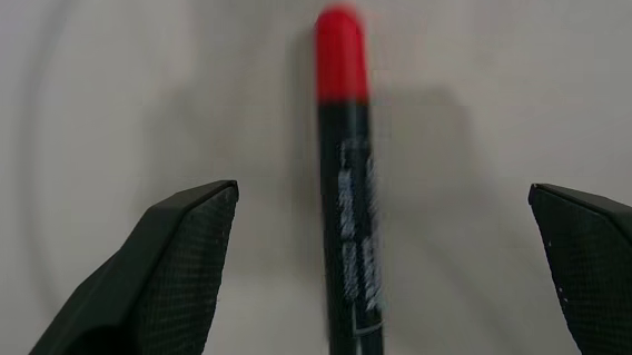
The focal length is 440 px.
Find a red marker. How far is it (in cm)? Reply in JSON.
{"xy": [347, 257], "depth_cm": 14.3}
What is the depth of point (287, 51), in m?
0.153
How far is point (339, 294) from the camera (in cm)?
14.3
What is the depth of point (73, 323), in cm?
5.8
